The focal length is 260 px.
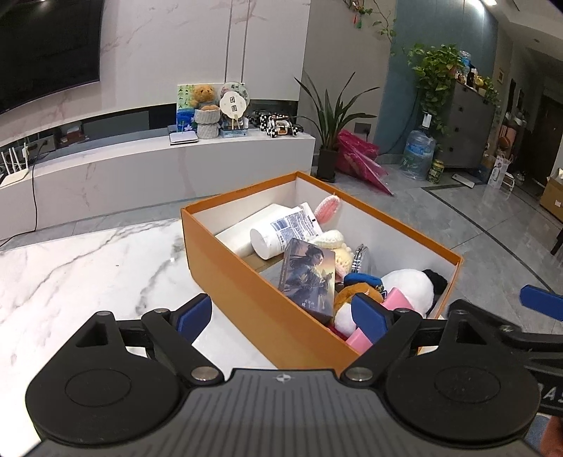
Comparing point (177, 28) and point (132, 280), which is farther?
point (177, 28)

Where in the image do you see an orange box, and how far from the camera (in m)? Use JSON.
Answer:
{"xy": [246, 281], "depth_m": 0.224}

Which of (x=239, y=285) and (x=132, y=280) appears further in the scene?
(x=132, y=280)

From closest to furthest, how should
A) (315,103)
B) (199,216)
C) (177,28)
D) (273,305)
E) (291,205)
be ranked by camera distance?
(273,305)
(199,216)
(291,205)
(177,28)
(315,103)

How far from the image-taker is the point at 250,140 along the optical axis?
1.25 metres

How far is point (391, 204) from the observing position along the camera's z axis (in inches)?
56.82

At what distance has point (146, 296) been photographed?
0.30 m

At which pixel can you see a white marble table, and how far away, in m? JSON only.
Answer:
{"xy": [81, 281], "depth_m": 0.299}

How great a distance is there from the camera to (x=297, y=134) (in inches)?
55.69

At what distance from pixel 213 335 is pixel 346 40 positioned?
1.73m

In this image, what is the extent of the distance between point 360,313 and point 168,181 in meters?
1.31

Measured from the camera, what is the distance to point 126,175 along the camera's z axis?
3.628ft

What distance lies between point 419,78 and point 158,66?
1908 millimetres

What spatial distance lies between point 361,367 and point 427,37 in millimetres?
2427

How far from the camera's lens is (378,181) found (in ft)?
5.09

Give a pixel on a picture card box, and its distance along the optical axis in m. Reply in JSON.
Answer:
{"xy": [308, 276], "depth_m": 0.256}

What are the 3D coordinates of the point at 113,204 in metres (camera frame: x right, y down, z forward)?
(-0.895, -0.159, 1.149)

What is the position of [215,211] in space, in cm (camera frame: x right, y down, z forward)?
(-8.6, -2.9, 31.2)

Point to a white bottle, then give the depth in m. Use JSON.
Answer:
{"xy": [282, 234], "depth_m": 0.305}

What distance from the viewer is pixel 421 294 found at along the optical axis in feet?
0.84

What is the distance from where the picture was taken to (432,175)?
6.198 ft
